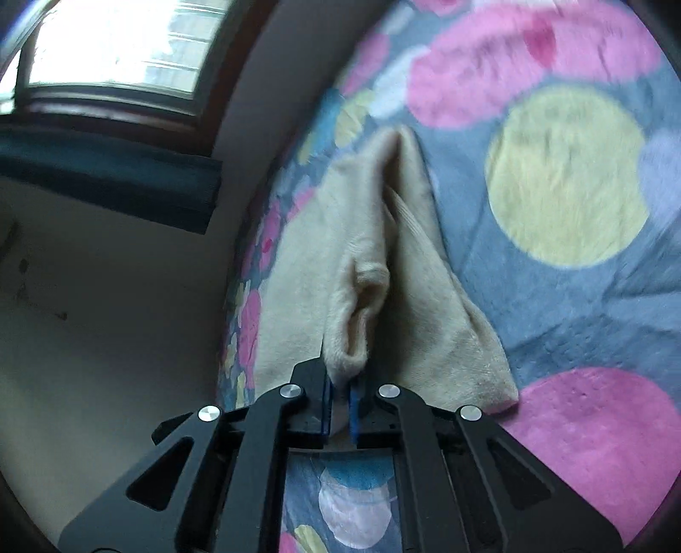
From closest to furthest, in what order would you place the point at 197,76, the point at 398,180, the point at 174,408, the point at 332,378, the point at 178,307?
the point at 332,378 → the point at 398,180 → the point at 197,76 → the point at 174,408 → the point at 178,307

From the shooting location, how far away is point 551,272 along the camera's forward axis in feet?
0.269

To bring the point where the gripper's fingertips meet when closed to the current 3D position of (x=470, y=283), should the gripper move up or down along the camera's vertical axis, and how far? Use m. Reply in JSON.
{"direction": "up", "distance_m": 0.034}

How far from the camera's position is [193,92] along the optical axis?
1.872 ft

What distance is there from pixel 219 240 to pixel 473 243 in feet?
3.394

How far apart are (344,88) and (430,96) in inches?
11.65

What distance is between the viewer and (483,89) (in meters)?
0.126

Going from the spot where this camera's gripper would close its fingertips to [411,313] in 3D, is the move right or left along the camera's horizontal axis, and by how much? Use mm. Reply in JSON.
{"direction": "right", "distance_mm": 33}

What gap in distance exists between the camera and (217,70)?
0.492 metres

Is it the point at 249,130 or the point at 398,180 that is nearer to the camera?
the point at 398,180

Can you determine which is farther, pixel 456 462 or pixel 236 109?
pixel 236 109

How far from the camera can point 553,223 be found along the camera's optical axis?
8.3 cm

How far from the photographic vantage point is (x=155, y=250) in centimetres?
97.1

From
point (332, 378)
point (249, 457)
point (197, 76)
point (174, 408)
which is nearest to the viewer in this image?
point (249, 457)

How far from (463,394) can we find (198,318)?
1.343 m

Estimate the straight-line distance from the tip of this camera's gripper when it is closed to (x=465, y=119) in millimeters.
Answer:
166

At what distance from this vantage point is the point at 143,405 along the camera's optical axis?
0.822 m

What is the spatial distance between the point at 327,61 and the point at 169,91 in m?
0.532

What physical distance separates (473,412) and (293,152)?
2.026ft

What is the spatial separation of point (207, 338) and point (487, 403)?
1312 millimetres

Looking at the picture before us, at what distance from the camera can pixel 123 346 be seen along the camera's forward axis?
2.885 feet

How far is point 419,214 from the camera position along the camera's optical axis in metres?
0.149

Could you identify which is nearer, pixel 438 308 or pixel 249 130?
pixel 438 308

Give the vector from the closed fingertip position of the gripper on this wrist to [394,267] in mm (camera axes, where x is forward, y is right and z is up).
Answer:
(11, 28, 42)

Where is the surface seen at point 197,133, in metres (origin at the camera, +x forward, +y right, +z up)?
(0.626, -0.434, 0.438)

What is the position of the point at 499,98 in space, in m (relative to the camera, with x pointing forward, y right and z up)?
(0.114, 0.099, 0.112)

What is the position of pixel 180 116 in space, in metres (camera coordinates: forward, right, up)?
(0.602, -0.504, 0.507)
